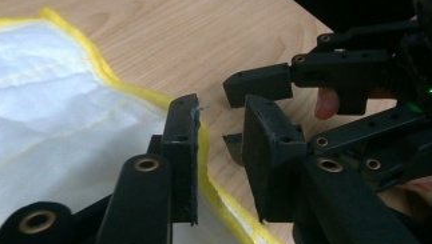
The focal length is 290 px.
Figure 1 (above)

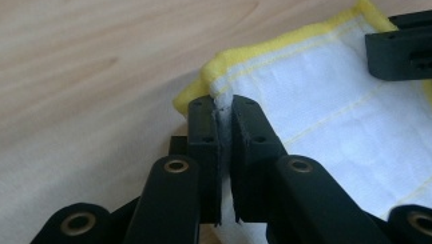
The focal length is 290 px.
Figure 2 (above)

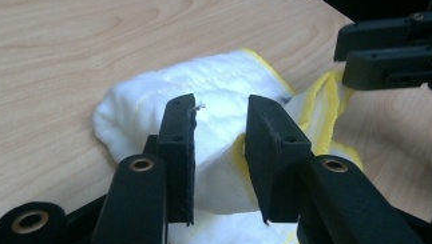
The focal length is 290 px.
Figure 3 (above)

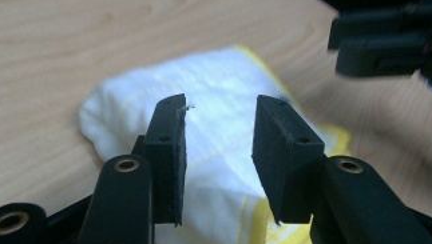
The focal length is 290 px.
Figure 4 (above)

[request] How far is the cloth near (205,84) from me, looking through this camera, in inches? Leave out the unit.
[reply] 7.2
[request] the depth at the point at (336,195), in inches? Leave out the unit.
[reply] 2.5
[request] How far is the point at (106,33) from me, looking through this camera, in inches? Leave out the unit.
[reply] 8.7
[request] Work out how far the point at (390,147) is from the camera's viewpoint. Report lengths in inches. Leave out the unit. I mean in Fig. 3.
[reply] 10.5
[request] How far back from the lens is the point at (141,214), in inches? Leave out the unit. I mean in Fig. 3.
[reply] 2.1
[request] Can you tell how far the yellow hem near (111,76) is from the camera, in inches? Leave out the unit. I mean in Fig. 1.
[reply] 6.8
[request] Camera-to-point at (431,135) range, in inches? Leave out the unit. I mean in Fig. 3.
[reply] 11.9
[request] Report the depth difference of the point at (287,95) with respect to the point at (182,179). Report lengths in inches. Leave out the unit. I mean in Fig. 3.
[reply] 5.7
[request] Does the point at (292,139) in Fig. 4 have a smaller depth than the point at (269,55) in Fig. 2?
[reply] Yes
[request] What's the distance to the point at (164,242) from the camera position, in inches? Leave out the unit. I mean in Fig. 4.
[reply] 5.4
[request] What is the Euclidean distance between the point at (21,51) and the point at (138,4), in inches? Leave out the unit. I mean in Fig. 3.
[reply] 4.6
